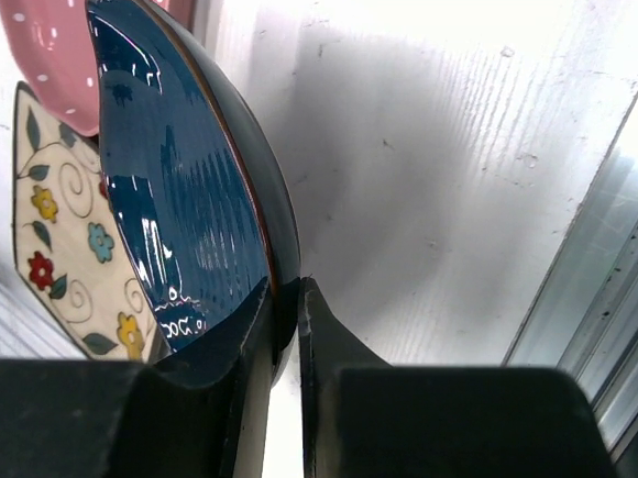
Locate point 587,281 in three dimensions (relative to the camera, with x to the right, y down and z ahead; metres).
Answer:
(0.108, 0.017, 0.175)

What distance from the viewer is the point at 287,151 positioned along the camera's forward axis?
0.767ft

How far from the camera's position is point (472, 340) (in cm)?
20.7

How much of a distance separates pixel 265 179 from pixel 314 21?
12.3 centimetres

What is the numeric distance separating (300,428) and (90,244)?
0.746 feet

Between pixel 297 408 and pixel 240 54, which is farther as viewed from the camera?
pixel 297 408

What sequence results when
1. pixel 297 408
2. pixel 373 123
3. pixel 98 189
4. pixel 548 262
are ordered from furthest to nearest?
1. pixel 98 189
2. pixel 297 408
3. pixel 373 123
4. pixel 548 262

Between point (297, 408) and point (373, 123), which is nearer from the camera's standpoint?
point (373, 123)

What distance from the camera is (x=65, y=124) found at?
0.311 m

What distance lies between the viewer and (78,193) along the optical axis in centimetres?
34.3

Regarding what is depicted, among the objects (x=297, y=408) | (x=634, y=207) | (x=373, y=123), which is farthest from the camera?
(x=297, y=408)

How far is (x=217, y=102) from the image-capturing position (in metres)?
0.113

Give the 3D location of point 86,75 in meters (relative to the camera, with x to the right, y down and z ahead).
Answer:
(-0.162, -0.114, 0.294)

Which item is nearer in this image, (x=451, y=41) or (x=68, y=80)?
(x=451, y=41)

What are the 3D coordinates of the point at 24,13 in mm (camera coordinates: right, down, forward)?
(-216, -165, 308)

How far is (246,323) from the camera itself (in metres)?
0.101

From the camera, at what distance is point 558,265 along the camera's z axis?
7.03 inches

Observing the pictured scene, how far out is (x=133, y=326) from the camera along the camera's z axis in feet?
1.155

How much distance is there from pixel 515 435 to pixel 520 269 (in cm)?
17.1

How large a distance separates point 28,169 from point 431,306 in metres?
0.358

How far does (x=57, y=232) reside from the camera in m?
0.378

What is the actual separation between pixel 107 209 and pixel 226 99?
252mm

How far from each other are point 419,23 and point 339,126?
5.7 cm
